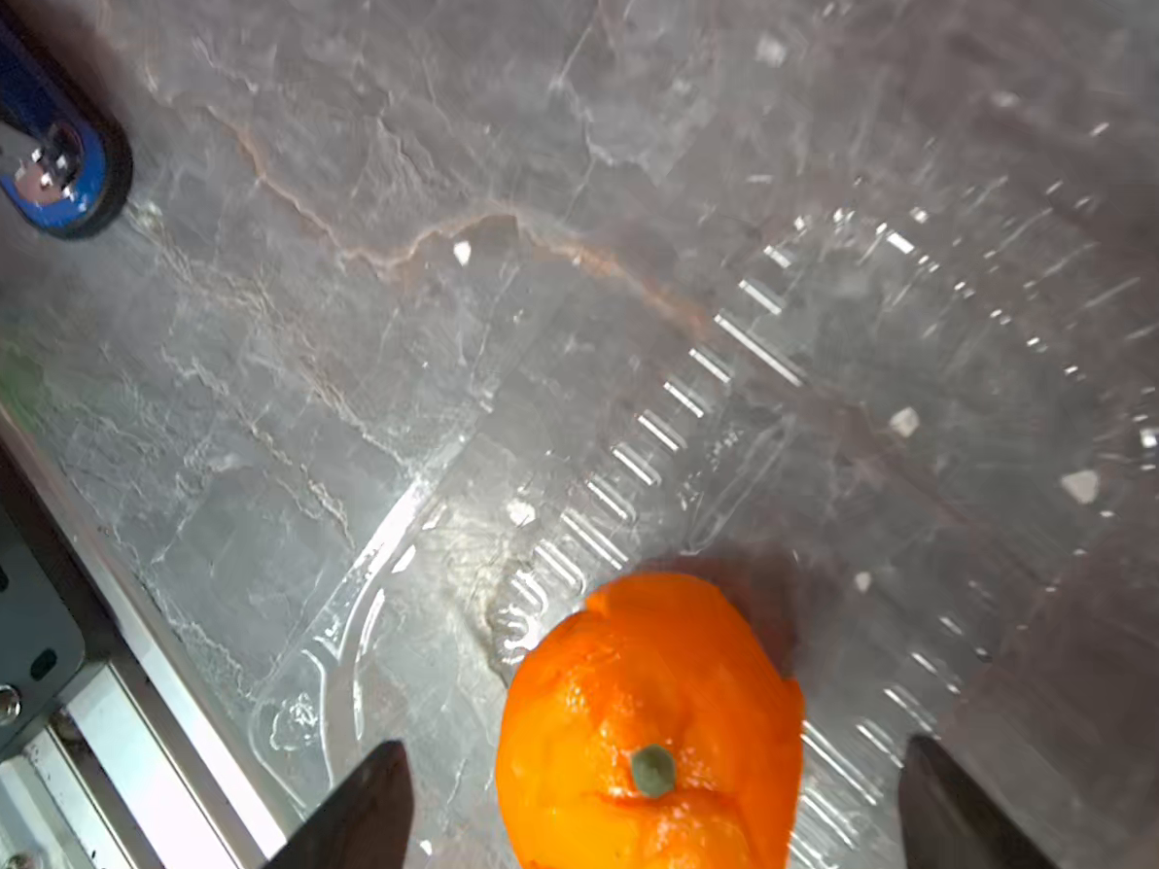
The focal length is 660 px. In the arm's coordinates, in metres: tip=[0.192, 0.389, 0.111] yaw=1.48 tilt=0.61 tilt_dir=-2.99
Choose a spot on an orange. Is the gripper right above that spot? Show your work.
Orange: at (648, 762)
Spot straight below the gripper: (680, 712)
Gap right in the image ~ -0.006 m
Gap up in the image ~ -0.009 m
Image right, in the arm's axes = (cos(yaw), sin(yaw)) = (cos(1.48), sin(1.48)) = (0.091, 0.996)
Image up, in the arm's axes = (-sin(yaw), cos(yaw)) = (-0.996, 0.091)
Move = gap right * image right + gap up * image up = -0.006 * (0.091, 0.996) + (-0.009) * (-0.996, 0.091) = (0.008, -0.007) m
Target = tip + move = (0.192, 0.389) + (0.008, -0.007) = (0.200, 0.382) m
Distance to move = sqrt(0.008**2 + (-0.007)**2) = 0.011 m
Lined up (within 0.02 m)? 0.011 < 0.02, so yes
